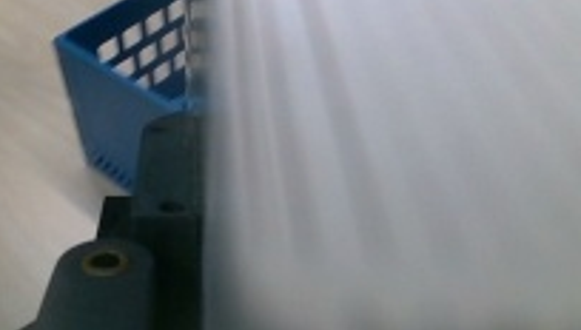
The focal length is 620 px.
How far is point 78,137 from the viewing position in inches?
13.47

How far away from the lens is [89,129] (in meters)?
0.33

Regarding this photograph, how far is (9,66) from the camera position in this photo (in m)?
0.42

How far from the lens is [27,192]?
13.36 inches

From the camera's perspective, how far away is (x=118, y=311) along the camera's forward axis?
6.4 centimetres

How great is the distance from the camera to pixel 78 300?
6.4 cm

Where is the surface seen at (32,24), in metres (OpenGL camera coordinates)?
(-0.204, 0.112, -0.462)

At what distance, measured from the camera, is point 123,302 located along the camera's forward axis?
2.55 inches

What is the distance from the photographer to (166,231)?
0.08 meters

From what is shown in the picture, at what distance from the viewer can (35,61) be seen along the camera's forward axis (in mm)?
428
